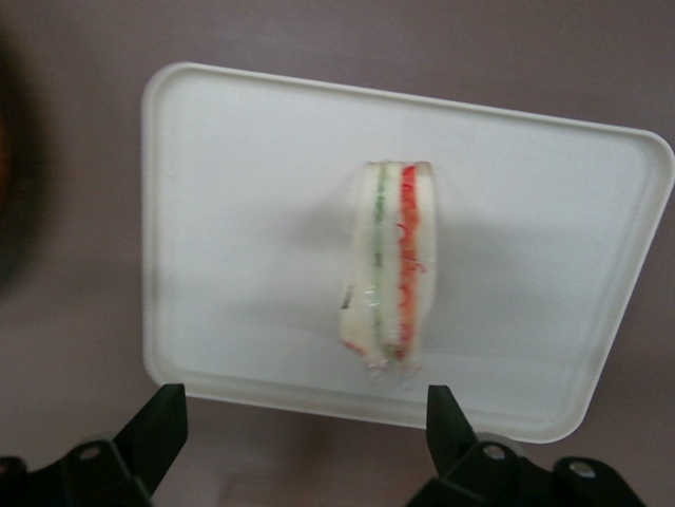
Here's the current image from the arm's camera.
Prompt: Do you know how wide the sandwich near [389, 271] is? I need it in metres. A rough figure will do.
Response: ~0.06 metres.

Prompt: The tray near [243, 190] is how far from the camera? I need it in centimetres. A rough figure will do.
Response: ~31 centimetres.

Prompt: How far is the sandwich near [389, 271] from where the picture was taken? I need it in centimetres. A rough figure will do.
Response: ~25 centimetres.

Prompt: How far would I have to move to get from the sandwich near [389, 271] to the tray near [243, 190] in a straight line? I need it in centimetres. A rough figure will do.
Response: ~13 centimetres.

